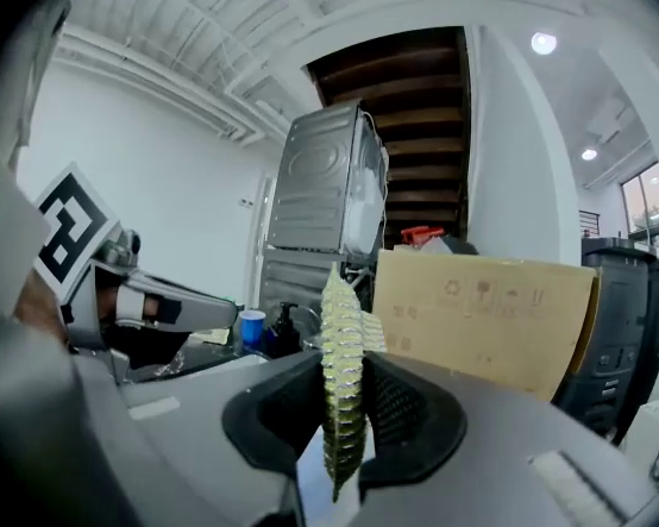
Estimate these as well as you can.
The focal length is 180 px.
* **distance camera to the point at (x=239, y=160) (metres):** 2.16
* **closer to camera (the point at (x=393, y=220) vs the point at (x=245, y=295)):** point at (x=393, y=220)
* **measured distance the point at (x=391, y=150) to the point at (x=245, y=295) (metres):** 2.58
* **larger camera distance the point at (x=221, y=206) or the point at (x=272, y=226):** point at (x=221, y=206)
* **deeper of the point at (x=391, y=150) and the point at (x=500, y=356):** point at (x=391, y=150)
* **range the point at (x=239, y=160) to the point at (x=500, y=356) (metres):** 2.95
